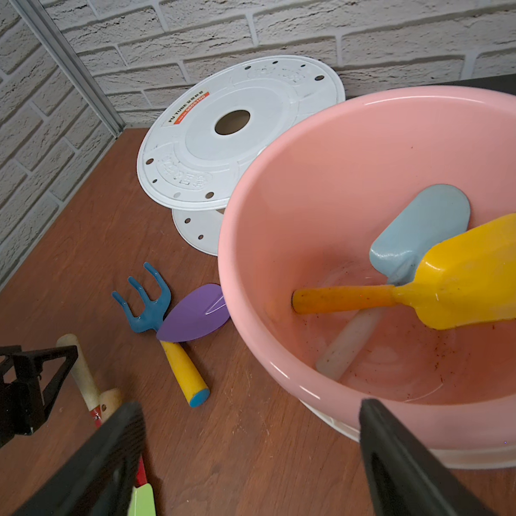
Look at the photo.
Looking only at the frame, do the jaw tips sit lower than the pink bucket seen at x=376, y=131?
yes
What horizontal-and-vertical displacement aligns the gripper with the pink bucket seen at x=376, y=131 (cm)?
right: 10 centimeters, then up: 7 centimeters
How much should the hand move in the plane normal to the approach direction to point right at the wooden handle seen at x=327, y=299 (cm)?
right: 7 centimeters, then down: 7 centimeters
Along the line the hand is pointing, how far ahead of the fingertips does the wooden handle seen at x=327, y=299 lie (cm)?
16 centimeters
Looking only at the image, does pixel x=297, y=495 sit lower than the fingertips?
yes
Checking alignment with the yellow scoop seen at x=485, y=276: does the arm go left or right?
right
